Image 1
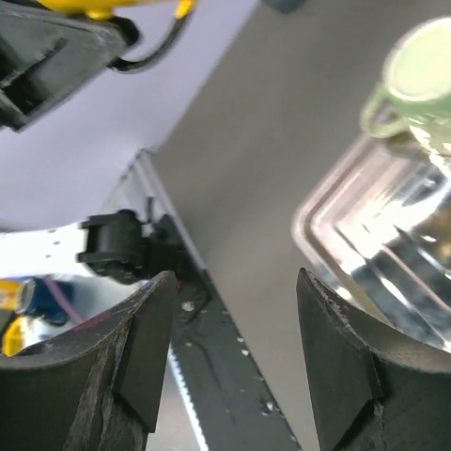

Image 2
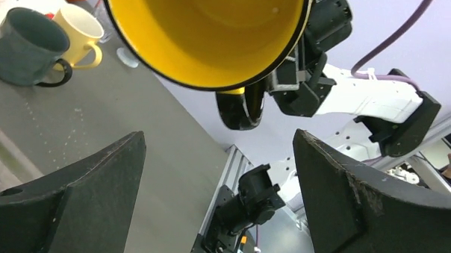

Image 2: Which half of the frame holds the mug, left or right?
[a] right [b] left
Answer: b
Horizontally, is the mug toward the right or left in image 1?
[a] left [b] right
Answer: b
